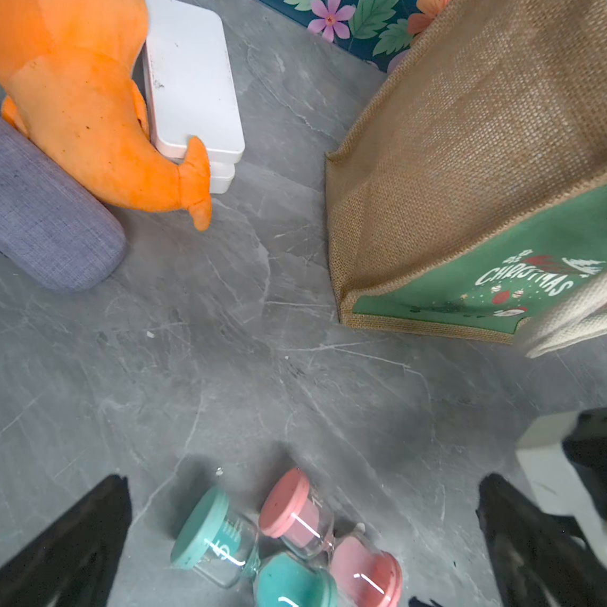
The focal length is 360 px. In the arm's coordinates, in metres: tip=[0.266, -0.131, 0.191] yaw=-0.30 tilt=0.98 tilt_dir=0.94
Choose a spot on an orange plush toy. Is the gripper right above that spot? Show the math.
Orange plush toy: at (48, 27)
Where the gripper would land: (194, 476)
Gap right in the image ≈ -0.132 m
Gap up in the image ≈ 0.232 m
Image right, in the arm's axes = (cos(yaw), sin(yaw)) = (cos(-0.30), sin(-0.30)) = (0.955, -0.296)
Image up, in the arm's axes = (-sin(yaw), cos(yaw)) = (0.296, 0.955)
Move = gap right * image right + gap up * image up = -0.132 * (0.955, -0.296) + 0.232 * (0.296, 0.955) = (-0.057, 0.261) m
Goal = tip + move = (0.266, -0.131) + (-0.057, 0.261) = (0.209, 0.130) m
Length of the move = sqrt((-0.057)^2 + 0.261^2) = 0.267 m
Lined up (within 0.02 m)? 0.267 >= 0.02, so no
